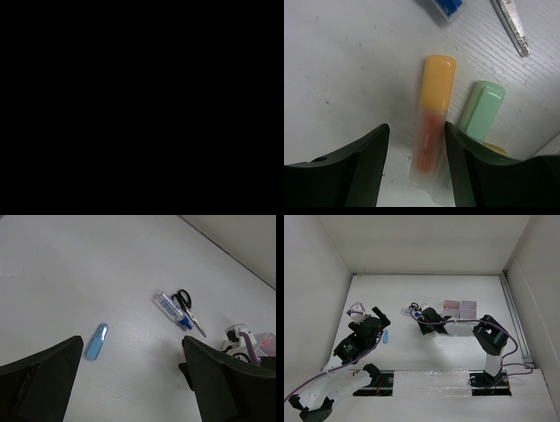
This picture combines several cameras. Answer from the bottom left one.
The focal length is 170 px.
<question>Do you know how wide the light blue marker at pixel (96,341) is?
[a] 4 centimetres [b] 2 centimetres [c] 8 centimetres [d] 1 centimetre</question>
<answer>[b] 2 centimetres</answer>
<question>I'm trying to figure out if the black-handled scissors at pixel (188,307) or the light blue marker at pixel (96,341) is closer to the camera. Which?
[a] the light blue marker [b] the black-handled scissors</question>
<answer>[a] the light blue marker</answer>
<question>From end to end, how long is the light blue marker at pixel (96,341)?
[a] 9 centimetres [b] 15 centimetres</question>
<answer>[a] 9 centimetres</answer>
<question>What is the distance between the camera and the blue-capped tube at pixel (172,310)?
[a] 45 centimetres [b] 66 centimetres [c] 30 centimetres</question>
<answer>[a] 45 centimetres</answer>
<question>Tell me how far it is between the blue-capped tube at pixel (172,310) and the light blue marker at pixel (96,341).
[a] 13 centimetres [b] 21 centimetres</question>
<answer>[b] 21 centimetres</answer>
